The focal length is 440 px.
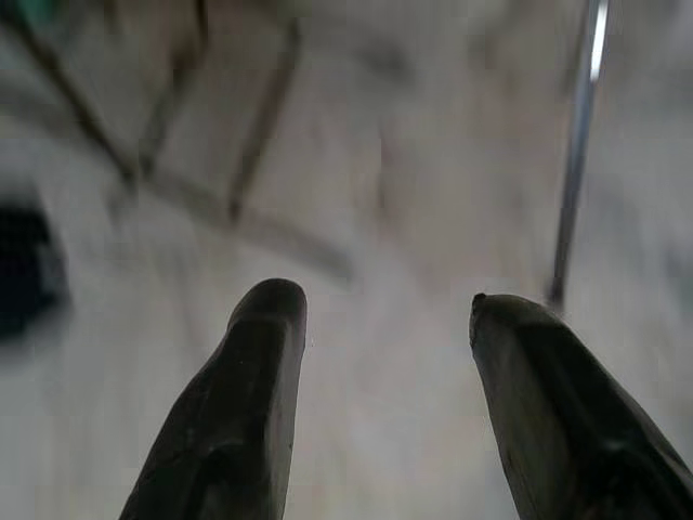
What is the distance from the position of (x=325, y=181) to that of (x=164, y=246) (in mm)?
368

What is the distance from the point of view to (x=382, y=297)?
0.79 metres

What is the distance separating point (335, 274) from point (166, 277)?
355 mm

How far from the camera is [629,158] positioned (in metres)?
0.78

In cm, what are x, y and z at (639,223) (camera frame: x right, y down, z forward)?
(49.7, -6.3, 74.6)

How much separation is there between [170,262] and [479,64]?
739 millimetres

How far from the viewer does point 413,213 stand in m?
0.82

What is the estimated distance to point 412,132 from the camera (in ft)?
2.83

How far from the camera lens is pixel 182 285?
0.88 meters

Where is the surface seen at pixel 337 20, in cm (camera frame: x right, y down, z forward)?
(-2.6, -55.9, 101.9)

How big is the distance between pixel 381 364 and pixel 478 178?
0.38 m

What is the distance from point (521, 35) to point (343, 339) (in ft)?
2.25

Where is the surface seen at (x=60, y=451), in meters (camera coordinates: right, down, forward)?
(-0.551, 0.365, 0.841)

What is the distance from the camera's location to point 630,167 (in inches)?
30.42

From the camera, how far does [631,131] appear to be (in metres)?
0.78

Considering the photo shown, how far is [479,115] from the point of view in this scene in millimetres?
836

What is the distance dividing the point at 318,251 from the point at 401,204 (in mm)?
179

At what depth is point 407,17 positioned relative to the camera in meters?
0.96
